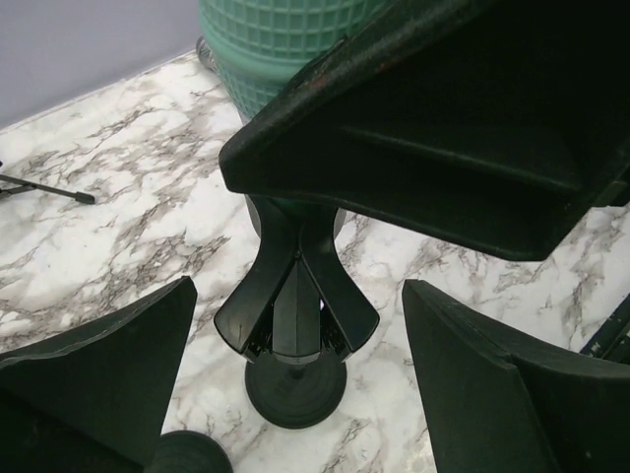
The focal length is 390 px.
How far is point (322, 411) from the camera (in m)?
0.40
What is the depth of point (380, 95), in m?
0.07
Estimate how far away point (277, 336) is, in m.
0.12
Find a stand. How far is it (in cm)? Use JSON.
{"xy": [296, 317], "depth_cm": 12.5}
